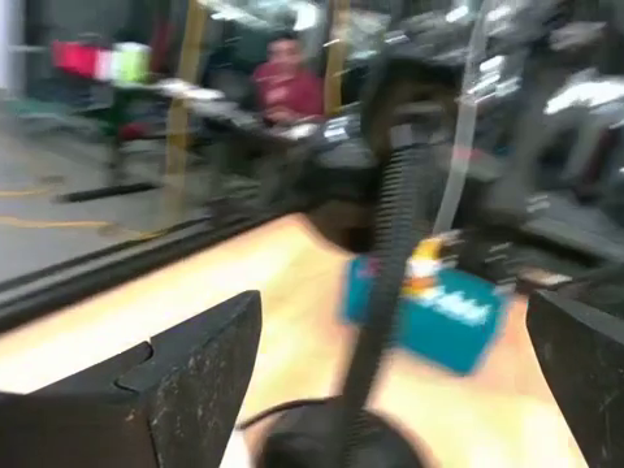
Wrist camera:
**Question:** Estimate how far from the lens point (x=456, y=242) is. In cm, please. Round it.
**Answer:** 73

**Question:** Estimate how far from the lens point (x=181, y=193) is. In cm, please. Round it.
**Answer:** 338

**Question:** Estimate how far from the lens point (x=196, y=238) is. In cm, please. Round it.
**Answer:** 59

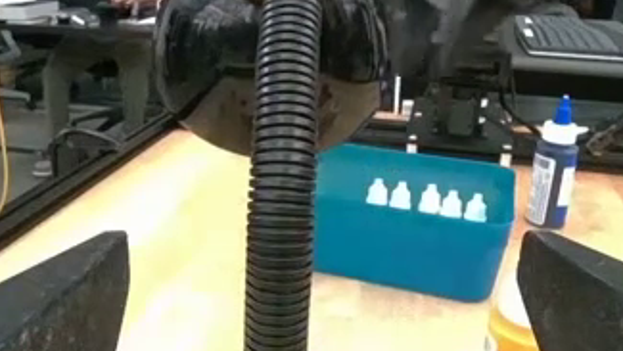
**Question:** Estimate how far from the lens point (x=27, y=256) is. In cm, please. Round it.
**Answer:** 48

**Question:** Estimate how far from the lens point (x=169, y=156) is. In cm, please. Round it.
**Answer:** 71

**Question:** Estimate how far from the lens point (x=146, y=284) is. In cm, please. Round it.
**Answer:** 45

